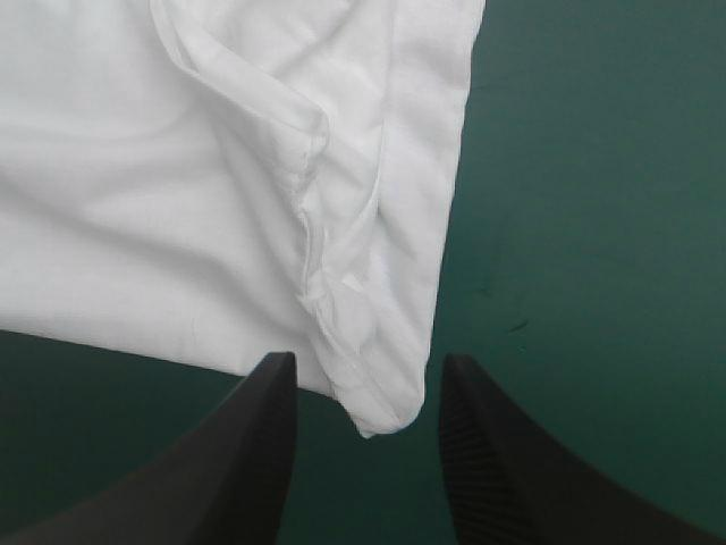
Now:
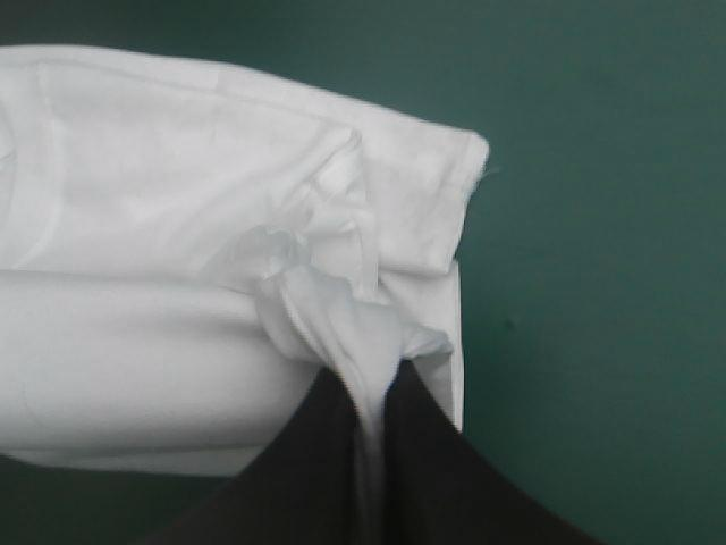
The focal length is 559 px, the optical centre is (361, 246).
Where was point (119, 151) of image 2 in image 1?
out of view
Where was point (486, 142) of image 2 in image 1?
out of view
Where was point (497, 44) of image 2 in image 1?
out of view
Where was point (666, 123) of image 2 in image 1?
out of view
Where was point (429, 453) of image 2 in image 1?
on the gripper
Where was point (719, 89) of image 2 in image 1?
out of view
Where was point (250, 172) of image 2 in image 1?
out of view
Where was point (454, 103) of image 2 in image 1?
out of view
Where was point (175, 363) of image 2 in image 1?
out of view
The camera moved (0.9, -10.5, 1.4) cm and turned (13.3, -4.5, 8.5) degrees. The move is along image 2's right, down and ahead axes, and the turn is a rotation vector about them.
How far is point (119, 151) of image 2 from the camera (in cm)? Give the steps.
In image 1: out of view, so can't triangulate
Depth ≈ 22.0 cm
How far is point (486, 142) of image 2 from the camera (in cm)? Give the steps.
In image 1: out of view, so can't triangulate
Depth ≈ 23.0 cm
